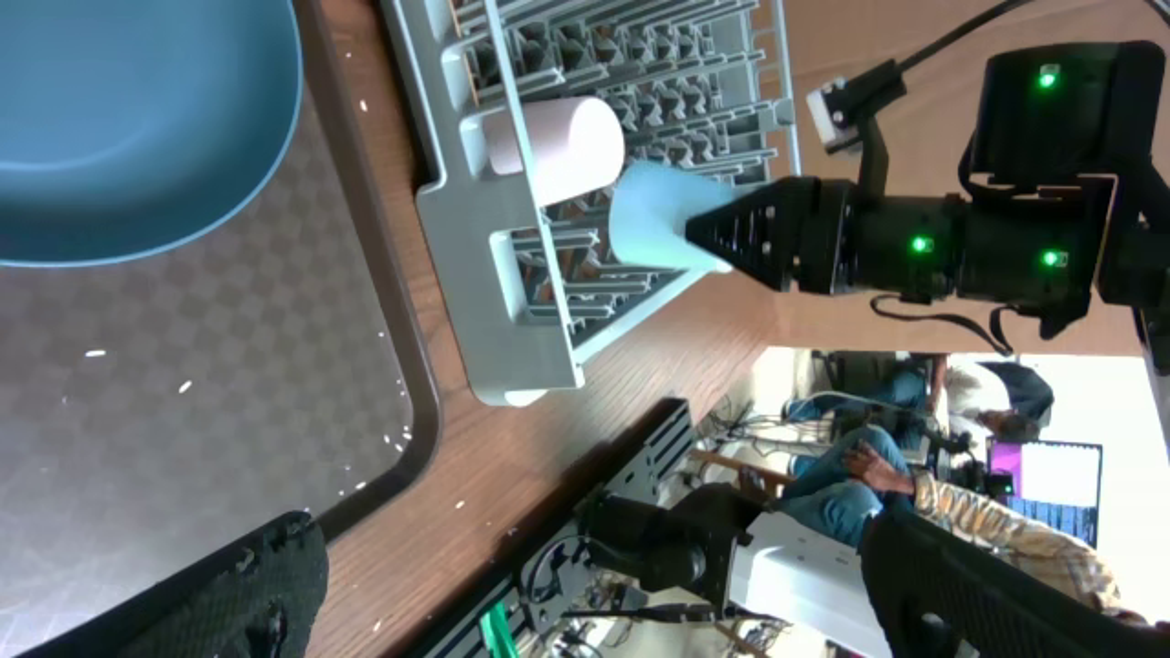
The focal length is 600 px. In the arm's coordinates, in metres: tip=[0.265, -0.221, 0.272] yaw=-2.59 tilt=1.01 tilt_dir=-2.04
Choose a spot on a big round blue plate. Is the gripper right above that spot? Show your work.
Big round blue plate: at (152, 83)
Spot straight below the gripper: (79, 403)
Offset right in the image ~ 0.023 m
Offset up in the image ~ 0.149 m
Image right, in the arm's axes = (cos(yaw), sin(yaw)) = (cos(-2.59), sin(-2.59)) = (-0.852, -0.524)
Image up, in the arm's axes = (-sin(yaw), cos(yaw)) = (0.524, -0.852)
Move = offset right * image right + offset up * image up = 0.023 * (-0.852, -0.524) + 0.149 * (0.524, -0.852) = (0.058, -0.139) m
Goal = tip + move = (0.265, -0.221) + (0.058, -0.139) = (0.323, -0.360) m
Distance to move = sqrt(0.058**2 + (-0.139)**2) = 0.151 m
Lined up (within 0.02 m)? 0.151 >= 0.02, so no
